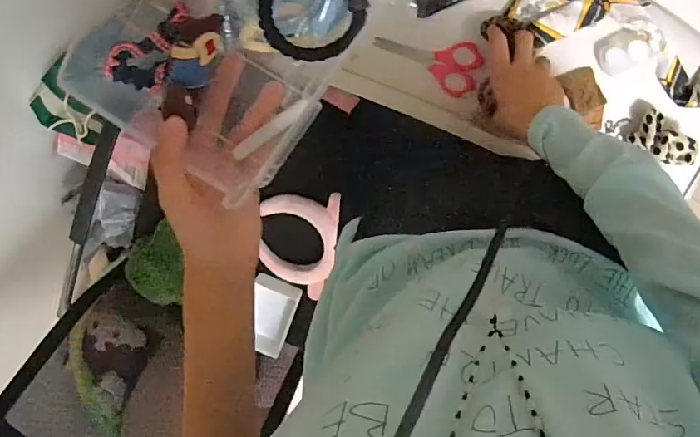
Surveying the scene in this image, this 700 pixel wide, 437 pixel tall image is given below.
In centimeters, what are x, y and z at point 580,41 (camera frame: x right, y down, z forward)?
(23.9, -20.2, 49.0)

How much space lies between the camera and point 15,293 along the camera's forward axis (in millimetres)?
1044

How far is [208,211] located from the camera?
294 millimetres

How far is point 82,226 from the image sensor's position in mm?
748

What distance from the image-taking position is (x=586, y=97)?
50.1cm

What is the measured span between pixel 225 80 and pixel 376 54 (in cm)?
26.7

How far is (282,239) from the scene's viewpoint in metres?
0.870

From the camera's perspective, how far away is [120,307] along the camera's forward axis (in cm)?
130.5

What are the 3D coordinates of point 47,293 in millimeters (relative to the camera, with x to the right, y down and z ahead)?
(-738, 145, 1076)

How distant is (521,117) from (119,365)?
49.57 inches

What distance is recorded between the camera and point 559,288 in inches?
13.86

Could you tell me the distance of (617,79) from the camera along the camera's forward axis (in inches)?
19.51

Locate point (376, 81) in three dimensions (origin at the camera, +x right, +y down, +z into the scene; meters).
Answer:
(0.027, -0.151, 0.546)

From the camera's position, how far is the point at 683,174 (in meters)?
0.493
